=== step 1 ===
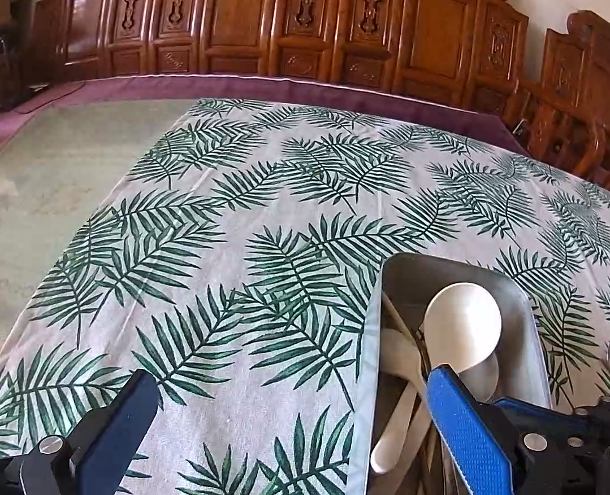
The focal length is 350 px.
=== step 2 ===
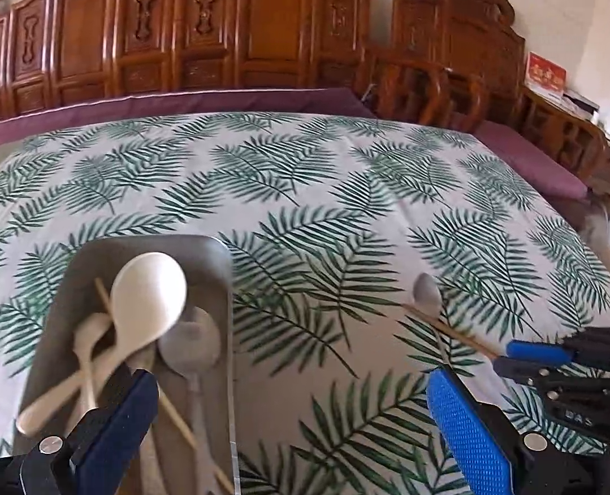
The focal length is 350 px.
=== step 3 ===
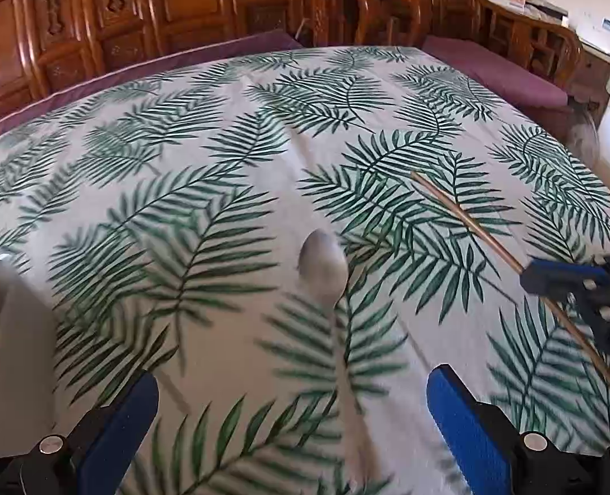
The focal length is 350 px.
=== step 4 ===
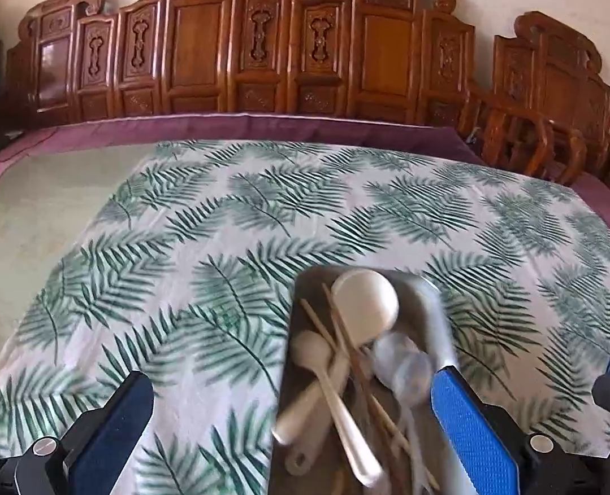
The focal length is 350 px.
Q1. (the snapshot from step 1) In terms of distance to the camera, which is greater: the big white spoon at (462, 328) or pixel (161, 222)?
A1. Pixel (161, 222), I'd say.

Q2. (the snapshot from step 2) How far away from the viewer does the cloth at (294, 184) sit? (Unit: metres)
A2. The depth is 0.419 m.

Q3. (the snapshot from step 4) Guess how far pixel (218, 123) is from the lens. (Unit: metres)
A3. Roughly 1.067 m from the viewpoint.

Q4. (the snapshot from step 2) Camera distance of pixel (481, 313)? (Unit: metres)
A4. It's roughly 0.293 m from the lens.

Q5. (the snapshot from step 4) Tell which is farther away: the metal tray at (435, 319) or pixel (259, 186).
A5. Pixel (259, 186), by depth.

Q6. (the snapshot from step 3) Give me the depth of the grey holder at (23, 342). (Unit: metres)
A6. It's 0.134 m away.

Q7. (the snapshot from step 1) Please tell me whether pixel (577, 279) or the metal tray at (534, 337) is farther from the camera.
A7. I think pixel (577, 279).

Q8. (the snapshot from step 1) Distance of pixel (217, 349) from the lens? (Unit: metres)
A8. Depth: 0.229 m.

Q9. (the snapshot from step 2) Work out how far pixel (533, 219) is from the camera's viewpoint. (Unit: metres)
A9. About 0.458 m from the camera.

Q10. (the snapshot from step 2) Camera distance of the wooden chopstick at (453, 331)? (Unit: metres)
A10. It's roughly 0.272 m from the lens.

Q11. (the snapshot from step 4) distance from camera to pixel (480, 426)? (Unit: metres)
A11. That's 0.078 m.

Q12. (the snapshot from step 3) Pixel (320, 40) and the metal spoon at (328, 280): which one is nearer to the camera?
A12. The metal spoon at (328, 280), I think.

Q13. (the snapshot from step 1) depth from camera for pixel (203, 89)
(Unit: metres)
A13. Pixel (203, 89) sits about 0.972 m away.

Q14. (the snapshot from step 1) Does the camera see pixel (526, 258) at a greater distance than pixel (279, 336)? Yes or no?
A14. Yes

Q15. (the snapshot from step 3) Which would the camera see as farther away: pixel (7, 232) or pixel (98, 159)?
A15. Pixel (98, 159) is farther.

